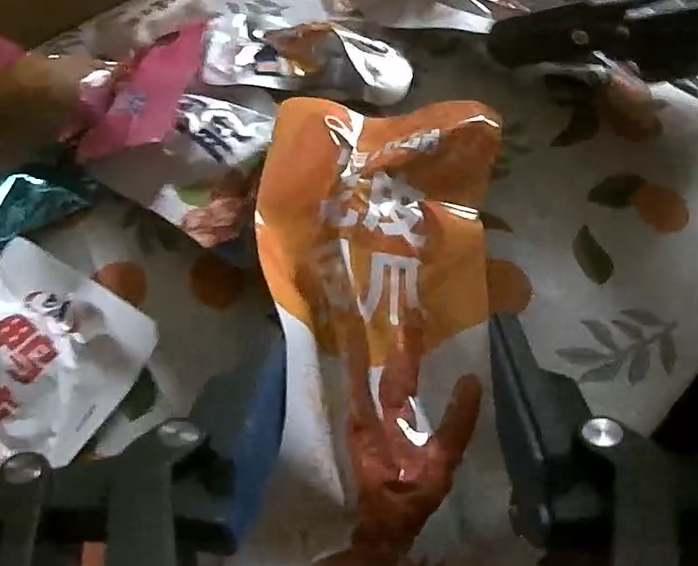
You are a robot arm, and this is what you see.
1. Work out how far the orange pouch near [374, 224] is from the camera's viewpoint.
5.3in.
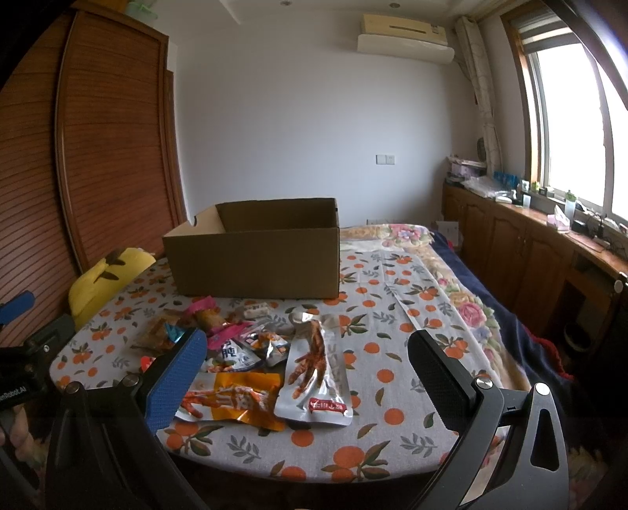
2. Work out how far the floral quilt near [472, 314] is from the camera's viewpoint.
26.5in.
